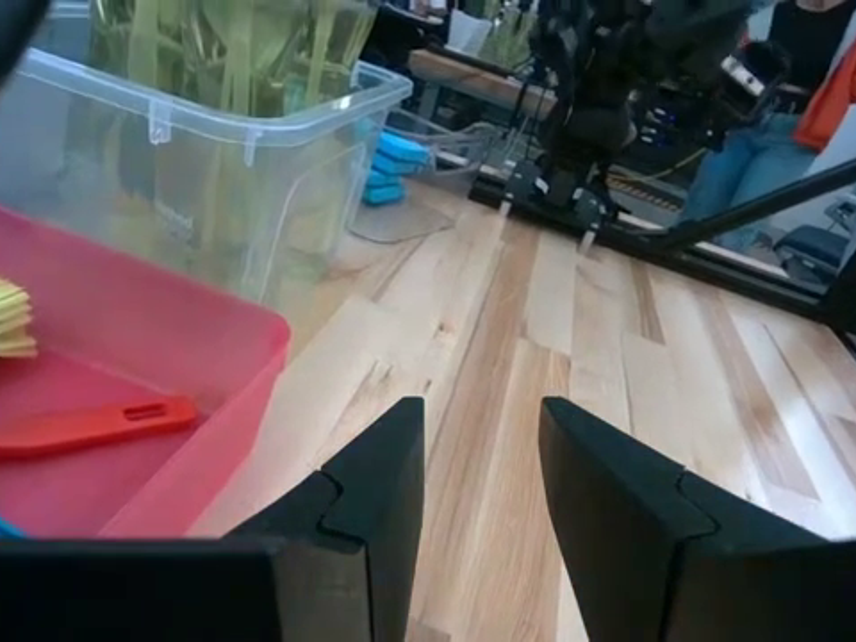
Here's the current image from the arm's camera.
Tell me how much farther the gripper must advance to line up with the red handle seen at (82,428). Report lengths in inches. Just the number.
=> 5.3
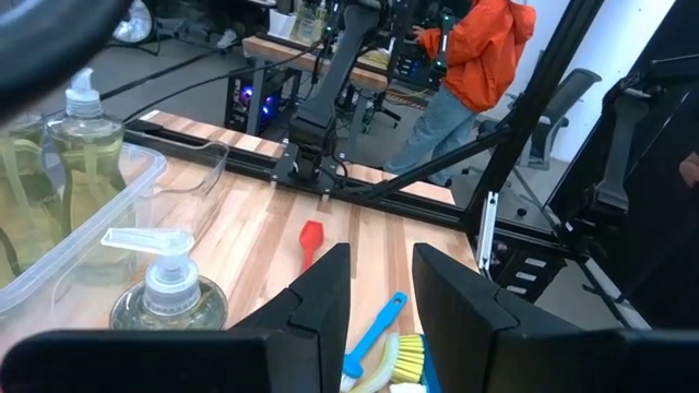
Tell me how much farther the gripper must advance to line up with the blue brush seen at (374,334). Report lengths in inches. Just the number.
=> 11.1
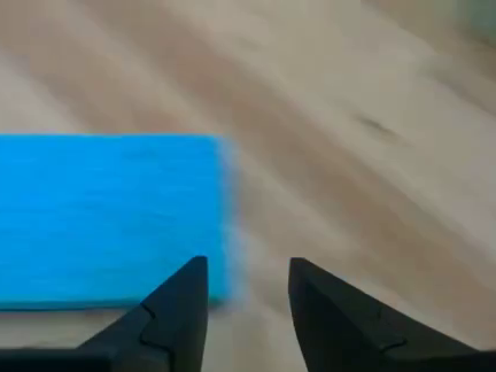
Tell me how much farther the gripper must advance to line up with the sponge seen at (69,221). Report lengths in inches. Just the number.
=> 1.1
